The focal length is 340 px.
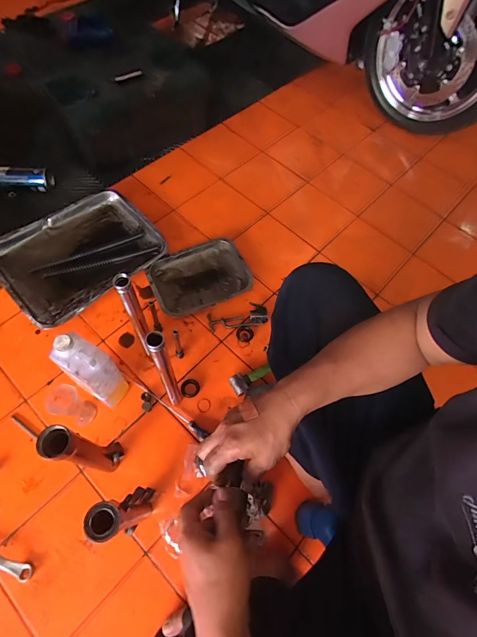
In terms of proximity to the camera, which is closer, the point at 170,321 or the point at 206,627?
the point at 206,627

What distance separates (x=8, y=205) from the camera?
997 millimetres

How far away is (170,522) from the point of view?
0.655 metres

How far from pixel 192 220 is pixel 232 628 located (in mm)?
914

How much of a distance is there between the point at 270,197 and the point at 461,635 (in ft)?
4.493

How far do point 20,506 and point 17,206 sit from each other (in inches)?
31.80

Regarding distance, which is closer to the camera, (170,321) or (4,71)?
(170,321)

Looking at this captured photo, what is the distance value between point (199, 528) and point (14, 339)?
68.5cm

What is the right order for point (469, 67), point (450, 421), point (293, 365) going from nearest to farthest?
point (450, 421)
point (293, 365)
point (469, 67)

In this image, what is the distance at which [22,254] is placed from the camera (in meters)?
0.881

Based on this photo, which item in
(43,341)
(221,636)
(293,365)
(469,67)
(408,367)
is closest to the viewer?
(221,636)

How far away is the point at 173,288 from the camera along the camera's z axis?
0.885 meters

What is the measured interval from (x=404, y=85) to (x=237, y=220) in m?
0.737

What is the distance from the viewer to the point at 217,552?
12.46 inches

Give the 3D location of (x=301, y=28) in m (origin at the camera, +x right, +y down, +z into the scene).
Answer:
(0.187, -0.856, 1.010)

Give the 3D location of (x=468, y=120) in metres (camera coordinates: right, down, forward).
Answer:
(0.735, -0.631, 1.094)

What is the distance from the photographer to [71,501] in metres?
0.671

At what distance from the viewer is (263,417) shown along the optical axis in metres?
0.389

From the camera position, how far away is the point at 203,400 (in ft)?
2.502

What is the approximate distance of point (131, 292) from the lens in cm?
53.1

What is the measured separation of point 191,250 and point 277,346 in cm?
50.0

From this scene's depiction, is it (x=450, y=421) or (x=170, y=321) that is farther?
(x=170, y=321)

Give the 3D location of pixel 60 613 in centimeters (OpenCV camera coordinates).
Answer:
(-30.5, 50.6, 58.5)
